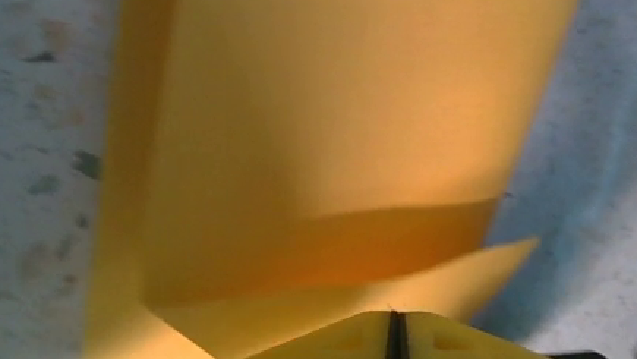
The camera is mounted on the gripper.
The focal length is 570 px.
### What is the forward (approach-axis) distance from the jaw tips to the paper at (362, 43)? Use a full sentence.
Measured along the approach axis, the fingertips are short of the paper at (362, 43) by 1 inch.

